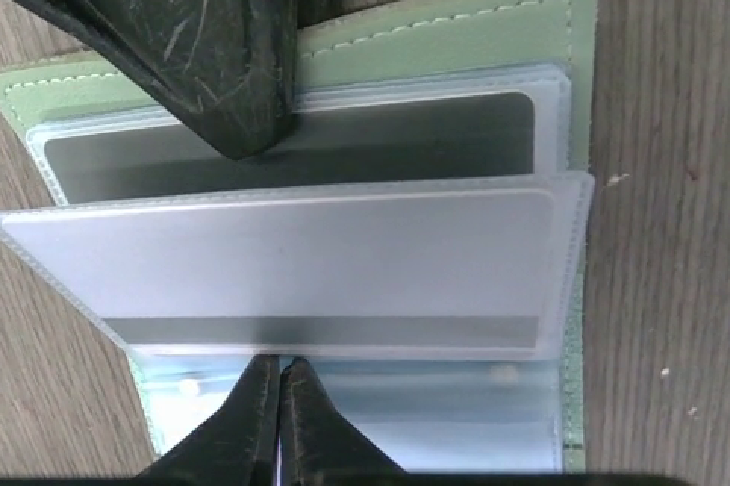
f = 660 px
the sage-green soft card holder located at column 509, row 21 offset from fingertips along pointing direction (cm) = 2.1
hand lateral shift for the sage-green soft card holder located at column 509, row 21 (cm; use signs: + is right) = +3.9
